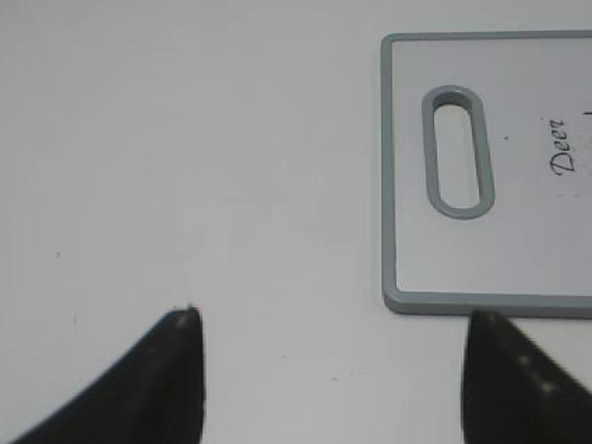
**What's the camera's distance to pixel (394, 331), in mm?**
roughly 371 mm

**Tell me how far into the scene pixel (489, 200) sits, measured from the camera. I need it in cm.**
roughly 41.2 cm

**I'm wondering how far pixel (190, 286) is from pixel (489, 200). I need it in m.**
roughly 0.185 m

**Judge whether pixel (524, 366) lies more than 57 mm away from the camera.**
yes

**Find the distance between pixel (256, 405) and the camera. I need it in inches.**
roughly 14.0 in

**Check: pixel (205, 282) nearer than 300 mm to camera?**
no

